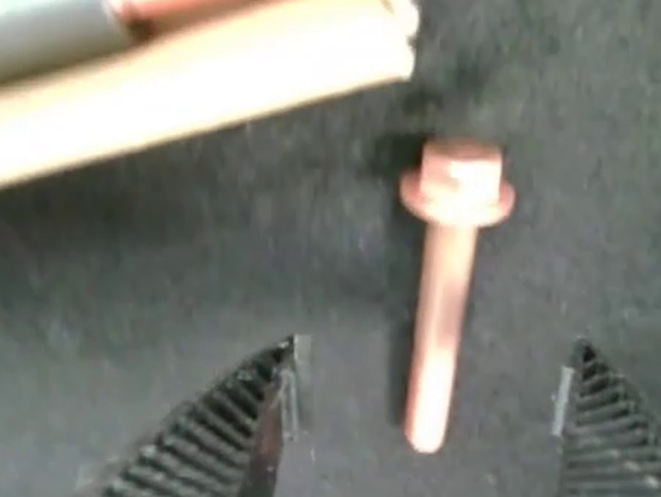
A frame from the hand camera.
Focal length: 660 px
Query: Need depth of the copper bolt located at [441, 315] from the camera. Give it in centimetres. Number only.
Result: 14.5
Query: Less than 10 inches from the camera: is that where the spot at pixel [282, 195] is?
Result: Yes.
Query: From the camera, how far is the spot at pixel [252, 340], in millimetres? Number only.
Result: 160
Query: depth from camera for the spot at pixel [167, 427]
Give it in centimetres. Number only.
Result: 10.0
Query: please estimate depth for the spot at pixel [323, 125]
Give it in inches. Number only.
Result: 5.4
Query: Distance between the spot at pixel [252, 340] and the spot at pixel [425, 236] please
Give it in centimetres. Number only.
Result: 5.0
